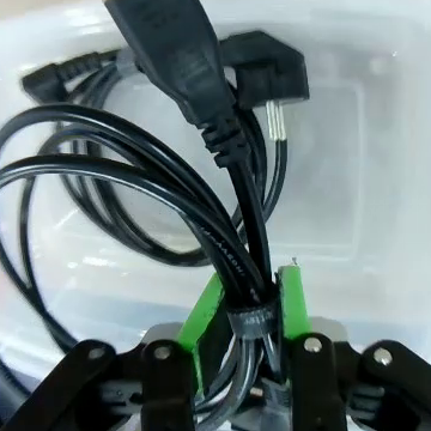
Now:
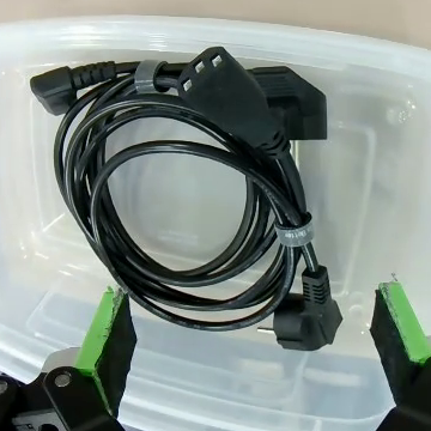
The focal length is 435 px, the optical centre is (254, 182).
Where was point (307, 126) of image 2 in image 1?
[284, 85]
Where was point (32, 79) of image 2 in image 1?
[23, 79]
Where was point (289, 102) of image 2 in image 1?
[266, 62]
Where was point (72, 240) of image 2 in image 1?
[82, 233]
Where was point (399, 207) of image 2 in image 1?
[397, 162]
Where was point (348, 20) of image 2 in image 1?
out of view
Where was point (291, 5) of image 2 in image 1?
out of view
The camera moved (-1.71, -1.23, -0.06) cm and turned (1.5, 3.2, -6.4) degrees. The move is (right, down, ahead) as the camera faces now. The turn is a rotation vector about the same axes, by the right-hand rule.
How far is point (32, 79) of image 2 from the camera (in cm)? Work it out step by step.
Same point in image 1: (23, 79)
Lens distortion: too large to triangulate
Depth by eye ≈ 22.9 cm
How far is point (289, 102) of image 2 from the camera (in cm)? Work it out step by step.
Same point in image 1: (266, 62)
Lens distortion: small
With the camera's turn undone = (266, 62) rotated by (-1.5, -3.2, 6.4) degrees = (254, 75)
Shift in x = 254 − 289 = -35 px
Pixels from centre = 254 − 254 = 0 px
Depth = (focal length × move right − pixels from centre × move ahead) ÷ shift = (435 × (-1.71) − 0 × (-0.06)) ÷ (-35) = (-743.85 − 0) ÷ (-35) = -743.85 ÷ (-35) = 21.3 cm
